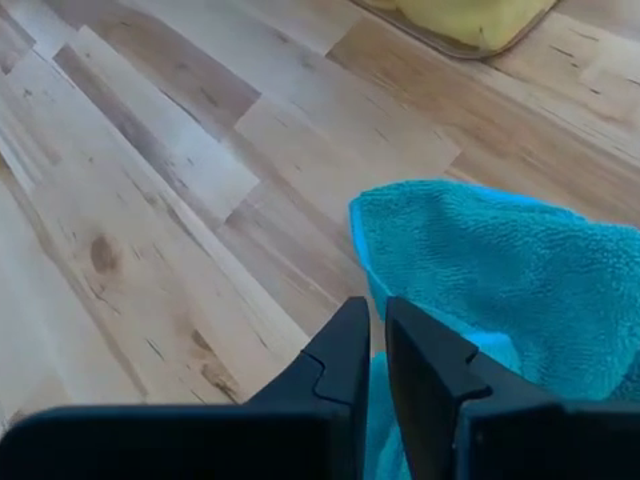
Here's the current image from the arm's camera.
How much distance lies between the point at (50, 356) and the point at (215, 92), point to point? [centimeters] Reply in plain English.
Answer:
The distance of the point at (50, 356) from the point at (215, 92) is about 21.0 cm.
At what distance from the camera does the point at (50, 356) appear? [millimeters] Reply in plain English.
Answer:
The point at (50, 356) has a depth from the camera of 289 mm.
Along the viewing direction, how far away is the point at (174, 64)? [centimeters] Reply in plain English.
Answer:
The estimated depth of the point at (174, 64) from the camera is 34.3 cm.
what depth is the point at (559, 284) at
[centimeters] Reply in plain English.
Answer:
Measured from the camera, the point at (559, 284) is 17.0 cm away.
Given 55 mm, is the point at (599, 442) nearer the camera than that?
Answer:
yes
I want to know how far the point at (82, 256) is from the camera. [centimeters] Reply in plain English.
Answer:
The camera is separated from the point at (82, 256) by 30.9 cm.
